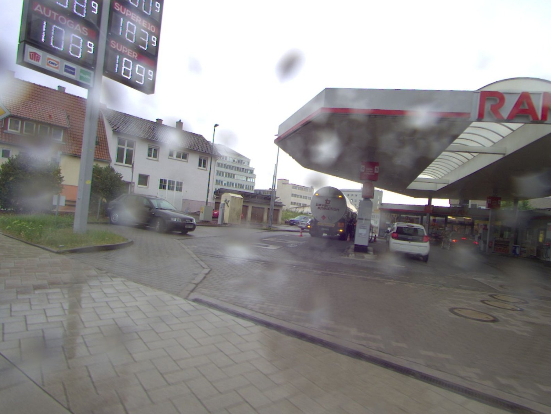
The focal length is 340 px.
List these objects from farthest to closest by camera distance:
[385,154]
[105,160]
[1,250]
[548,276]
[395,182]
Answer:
[105,160] → [395,182] → [385,154] → [548,276] → [1,250]

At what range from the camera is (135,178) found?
3461 cm

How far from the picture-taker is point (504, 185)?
21.9m

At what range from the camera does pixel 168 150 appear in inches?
1453

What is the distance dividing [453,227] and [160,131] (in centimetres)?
3277

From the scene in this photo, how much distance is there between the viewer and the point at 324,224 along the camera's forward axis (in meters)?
22.1

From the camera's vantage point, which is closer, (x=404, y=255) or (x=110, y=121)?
(x=404, y=255)

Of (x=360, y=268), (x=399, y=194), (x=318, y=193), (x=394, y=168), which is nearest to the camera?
(x=360, y=268)

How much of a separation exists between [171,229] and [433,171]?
23.6 m

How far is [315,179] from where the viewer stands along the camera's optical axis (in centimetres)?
2243

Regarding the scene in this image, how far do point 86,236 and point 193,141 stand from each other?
34090 millimetres

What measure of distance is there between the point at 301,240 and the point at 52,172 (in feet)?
38.5

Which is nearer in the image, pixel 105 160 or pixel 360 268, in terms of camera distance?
pixel 360 268

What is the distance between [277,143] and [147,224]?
7116 millimetres

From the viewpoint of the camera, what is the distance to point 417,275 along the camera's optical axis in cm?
1000

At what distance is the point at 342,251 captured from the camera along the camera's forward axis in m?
14.6

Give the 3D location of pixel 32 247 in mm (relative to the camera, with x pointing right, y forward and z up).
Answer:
(-5079, 7347, -832)

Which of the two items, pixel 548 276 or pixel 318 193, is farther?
pixel 318 193

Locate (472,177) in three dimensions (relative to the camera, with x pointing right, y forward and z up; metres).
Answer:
(11.80, 19.85, 1.71)

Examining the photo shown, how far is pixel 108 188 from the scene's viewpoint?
674 inches

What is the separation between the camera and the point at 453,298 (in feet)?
23.7

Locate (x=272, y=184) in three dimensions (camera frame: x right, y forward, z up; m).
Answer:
(-0.15, 26.08, 1.68)

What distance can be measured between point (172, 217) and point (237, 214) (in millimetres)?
10913
